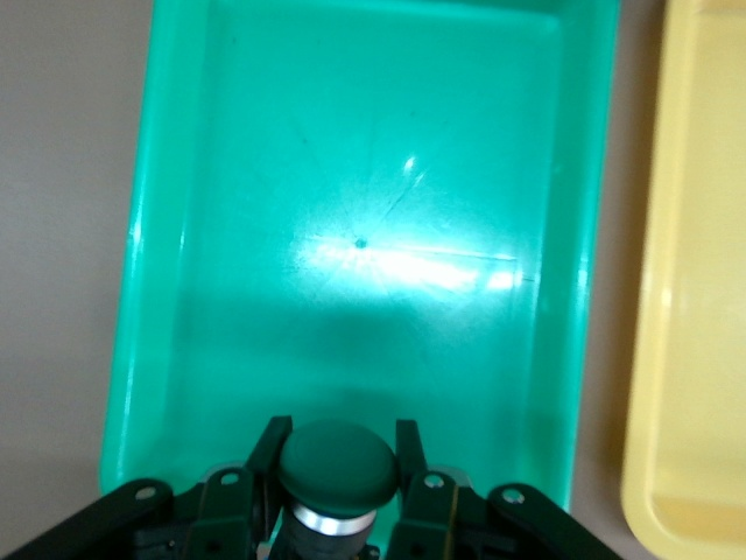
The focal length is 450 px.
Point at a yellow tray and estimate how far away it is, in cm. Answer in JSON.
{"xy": [699, 292], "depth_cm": 25.9}
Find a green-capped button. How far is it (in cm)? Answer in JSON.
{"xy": [338, 469], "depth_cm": 12.8}
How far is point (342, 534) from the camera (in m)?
0.124
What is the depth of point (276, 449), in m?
0.137
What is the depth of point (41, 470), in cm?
26.2
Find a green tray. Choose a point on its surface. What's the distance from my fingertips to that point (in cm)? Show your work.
Where the fingertips would meet: pixel (346, 446), depth ≈ 16.4 cm
Green tray: pixel (350, 175), depth ≈ 26.4 cm
Ahead = object depth − fingertip depth = 26.4 − 16.4 = 10.0 cm
Right of the fingertips ≈ -0.4 cm
Down from the fingertips ≈ -12.2 cm
Total distance = √(ahead² + right² + down²) = √(10.0² + (-0.4)² + (-12.2)²) = 15.8 cm
